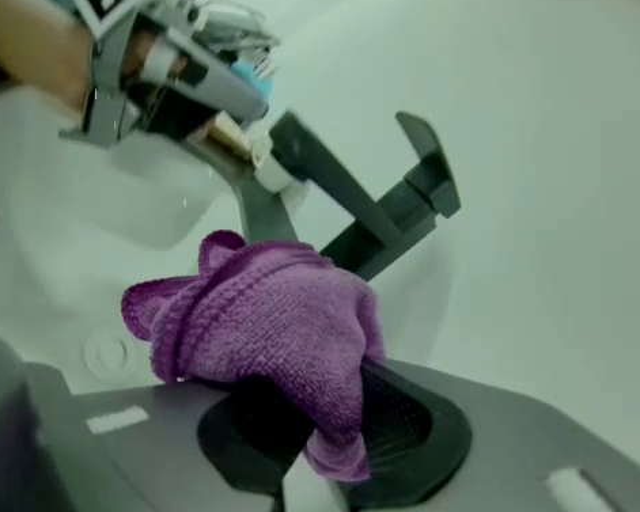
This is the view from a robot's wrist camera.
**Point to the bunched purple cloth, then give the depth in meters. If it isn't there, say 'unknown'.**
(265, 326), 0.07 metres

